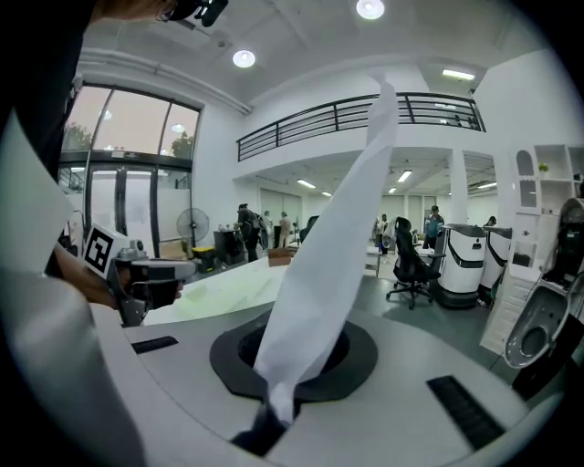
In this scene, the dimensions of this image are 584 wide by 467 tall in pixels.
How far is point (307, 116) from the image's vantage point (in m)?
2.65

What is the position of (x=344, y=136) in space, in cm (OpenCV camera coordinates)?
(84.2, -181.7, 222.6)

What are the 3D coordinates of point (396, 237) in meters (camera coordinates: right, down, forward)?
(1.226, 0.063, 1.543)

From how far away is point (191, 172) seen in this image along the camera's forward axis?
115.12 inches

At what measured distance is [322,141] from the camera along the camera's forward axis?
2.44 metres

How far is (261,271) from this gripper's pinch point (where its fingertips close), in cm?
98.4

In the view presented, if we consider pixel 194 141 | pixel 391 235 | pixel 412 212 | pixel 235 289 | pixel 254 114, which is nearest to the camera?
pixel 235 289

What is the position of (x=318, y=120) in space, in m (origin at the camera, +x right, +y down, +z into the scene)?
(0.420, -2.455, 2.526)

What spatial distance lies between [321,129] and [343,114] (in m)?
0.57

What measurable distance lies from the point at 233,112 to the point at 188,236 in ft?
13.40

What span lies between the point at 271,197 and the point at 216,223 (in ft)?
8.59

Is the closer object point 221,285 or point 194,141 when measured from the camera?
point 221,285

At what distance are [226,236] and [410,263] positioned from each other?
3.57m

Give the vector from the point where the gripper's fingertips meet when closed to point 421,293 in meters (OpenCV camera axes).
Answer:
(1.642, 0.765, 1.305)

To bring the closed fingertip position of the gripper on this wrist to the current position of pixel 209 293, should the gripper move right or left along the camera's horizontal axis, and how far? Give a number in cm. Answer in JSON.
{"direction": "left", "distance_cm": 50.1}

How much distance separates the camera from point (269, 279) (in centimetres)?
85.7

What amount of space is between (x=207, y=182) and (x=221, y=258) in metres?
2.05

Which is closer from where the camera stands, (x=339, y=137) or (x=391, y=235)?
(x=391, y=235)

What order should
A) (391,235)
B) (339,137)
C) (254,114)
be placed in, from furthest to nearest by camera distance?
(254,114) → (339,137) → (391,235)

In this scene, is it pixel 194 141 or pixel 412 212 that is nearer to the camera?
pixel 194 141

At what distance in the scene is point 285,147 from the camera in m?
2.87

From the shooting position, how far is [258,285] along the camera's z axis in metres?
0.78

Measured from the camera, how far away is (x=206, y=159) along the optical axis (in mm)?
3043

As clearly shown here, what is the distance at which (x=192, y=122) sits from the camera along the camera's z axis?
104.88 inches

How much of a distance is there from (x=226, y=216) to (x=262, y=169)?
1.74 metres

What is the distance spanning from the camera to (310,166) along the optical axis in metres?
3.69

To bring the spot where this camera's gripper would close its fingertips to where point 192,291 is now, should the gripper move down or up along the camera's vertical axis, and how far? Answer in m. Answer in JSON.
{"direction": "down", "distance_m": 0.255}
